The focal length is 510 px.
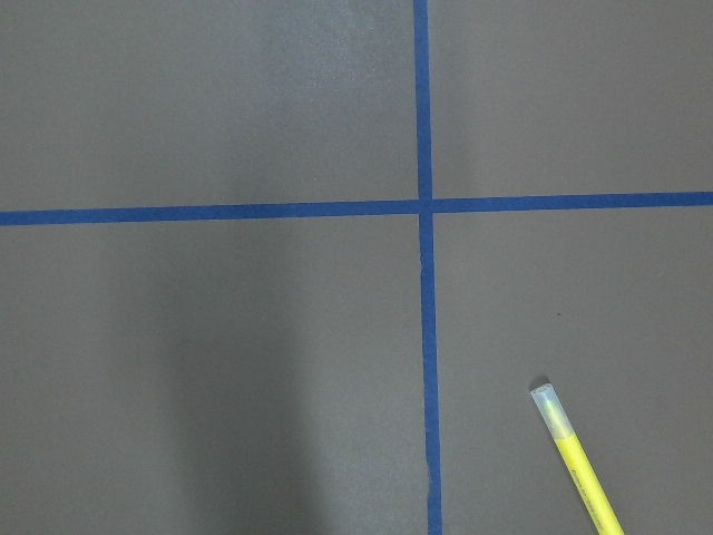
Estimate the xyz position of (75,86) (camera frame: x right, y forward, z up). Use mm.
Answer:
(-200, 364, 127)

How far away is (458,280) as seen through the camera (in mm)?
368

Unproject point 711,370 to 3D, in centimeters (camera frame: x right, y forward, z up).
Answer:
(25.7, 37.0, -7.6)

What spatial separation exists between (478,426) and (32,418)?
315mm

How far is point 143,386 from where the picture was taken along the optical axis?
1.189 ft

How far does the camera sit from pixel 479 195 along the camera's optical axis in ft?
1.210

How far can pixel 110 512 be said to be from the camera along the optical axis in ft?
1.183

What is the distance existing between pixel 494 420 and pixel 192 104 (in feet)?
1.022

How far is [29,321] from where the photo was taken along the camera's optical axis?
36.1 cm

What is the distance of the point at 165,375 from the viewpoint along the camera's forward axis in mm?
363

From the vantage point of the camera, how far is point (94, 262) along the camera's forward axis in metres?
0.363

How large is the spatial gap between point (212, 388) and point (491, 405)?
0.199 meters

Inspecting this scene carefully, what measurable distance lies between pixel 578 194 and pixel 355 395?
0.706 feet

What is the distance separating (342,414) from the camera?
365mm

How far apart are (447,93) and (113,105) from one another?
238 millimetres

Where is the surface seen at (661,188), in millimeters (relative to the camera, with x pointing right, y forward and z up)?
(220, 371, 56)

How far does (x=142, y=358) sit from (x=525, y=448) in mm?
279

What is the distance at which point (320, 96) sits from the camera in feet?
1.205
